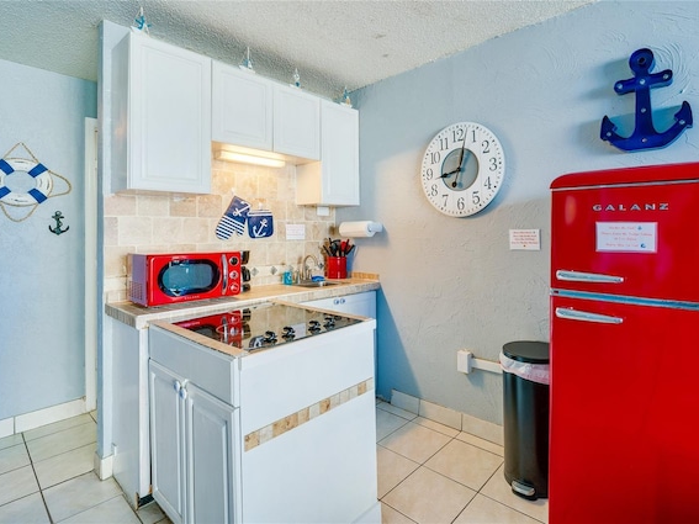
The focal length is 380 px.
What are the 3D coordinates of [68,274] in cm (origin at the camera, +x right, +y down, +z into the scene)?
(-202, 9, 284)

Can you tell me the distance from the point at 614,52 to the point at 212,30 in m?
2.15

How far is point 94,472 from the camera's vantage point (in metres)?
2.18

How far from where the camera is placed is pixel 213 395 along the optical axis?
134cm

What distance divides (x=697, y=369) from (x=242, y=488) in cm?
158

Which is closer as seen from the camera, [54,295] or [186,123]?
[186,123]

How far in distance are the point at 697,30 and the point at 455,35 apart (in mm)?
1154

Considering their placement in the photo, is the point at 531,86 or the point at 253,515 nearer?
the point at 253,515

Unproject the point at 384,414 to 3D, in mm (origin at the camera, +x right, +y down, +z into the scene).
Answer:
(259, 1130, 2811)

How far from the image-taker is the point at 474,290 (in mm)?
2439

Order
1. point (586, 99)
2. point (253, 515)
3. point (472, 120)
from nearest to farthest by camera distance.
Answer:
point (253, 515), point (586, 99), point (472, 120)

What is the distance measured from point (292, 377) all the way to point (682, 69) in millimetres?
2177

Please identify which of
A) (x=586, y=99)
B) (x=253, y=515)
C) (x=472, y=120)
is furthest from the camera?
(x=472, y=120)

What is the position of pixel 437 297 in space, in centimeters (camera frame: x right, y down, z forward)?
(62, 25, 264)

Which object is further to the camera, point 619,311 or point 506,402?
point 506,402

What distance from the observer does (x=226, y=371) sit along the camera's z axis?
4.15 feet

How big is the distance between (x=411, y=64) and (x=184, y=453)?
2.64m

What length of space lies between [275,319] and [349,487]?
77 cm

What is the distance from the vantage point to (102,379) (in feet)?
6.88

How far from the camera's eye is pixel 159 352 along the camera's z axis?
171 cm

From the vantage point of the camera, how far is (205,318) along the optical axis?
6.00ft

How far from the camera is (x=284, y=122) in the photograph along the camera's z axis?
102 inches

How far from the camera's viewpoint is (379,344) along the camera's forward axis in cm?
306
